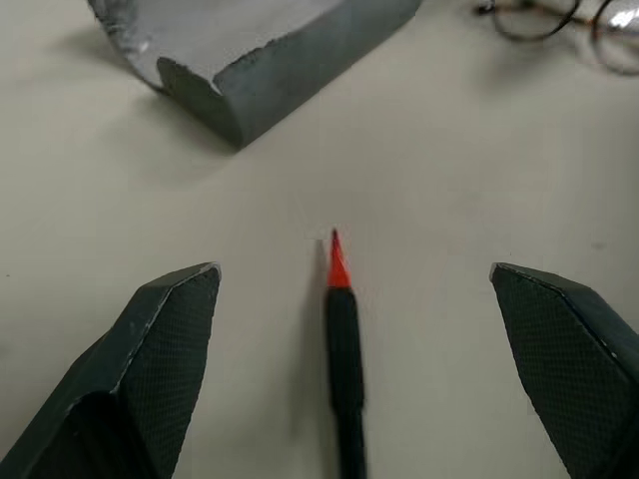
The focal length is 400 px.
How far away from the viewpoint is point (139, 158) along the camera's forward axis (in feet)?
0.600

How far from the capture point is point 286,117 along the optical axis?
20.3 cm

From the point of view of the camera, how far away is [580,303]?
7.1 centimetres

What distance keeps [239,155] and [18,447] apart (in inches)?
6.02

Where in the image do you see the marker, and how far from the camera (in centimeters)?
[345,349], 13.7 centimeters

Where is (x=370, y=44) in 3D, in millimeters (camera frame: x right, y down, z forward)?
(29, -112, 221)

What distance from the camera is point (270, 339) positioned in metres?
0.144

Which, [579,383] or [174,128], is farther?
[174,128]

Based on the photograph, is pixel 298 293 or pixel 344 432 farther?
pixel 298 293

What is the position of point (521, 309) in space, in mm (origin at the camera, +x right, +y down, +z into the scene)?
(45, 15, 87)

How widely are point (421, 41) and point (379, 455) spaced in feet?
0.752

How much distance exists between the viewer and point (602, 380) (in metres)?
0.061

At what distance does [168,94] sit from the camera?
0.203 m

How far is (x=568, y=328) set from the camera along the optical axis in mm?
70

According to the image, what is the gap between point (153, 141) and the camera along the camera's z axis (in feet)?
0.618

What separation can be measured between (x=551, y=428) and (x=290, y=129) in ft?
0.545

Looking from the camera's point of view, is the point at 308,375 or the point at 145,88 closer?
the point at 308,375
